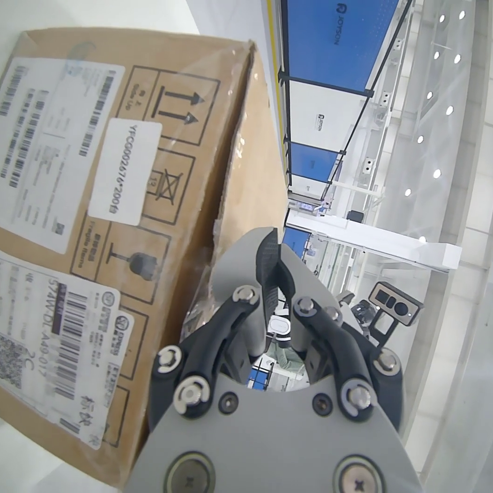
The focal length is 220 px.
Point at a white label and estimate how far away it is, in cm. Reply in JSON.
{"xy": [130, 144], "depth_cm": 10.0}
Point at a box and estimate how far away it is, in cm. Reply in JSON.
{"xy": [215, 184], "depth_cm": 10.4}
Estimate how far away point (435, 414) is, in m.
3.505
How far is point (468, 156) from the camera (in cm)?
398.2
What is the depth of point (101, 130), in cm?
10.1
